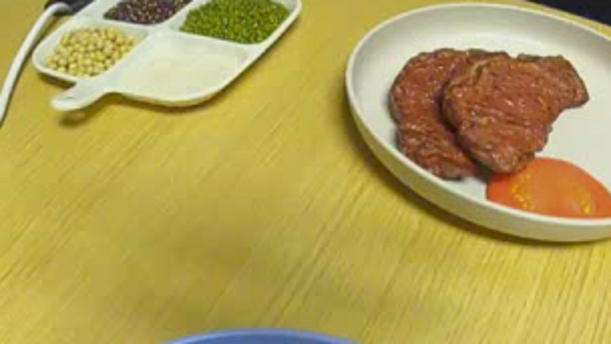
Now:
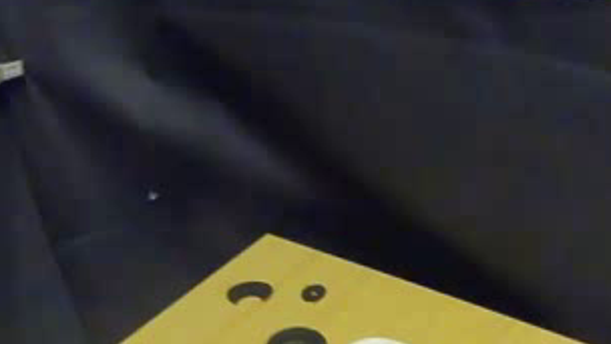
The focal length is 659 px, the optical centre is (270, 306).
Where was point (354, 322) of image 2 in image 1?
out of view
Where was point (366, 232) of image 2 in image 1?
out of view
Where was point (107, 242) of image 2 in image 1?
out of view
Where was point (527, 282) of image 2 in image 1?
out of view
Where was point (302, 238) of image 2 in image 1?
out of view
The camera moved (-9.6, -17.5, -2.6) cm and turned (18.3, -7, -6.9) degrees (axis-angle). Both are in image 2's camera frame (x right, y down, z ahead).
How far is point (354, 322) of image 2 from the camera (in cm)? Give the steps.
Same point in image 1: out of view, so can't triangulate
Depth: about 62.5 cm
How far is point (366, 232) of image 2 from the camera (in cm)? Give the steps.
Same point in image 1: out of view, so can't triangulate
Depth: about 71.1 cm
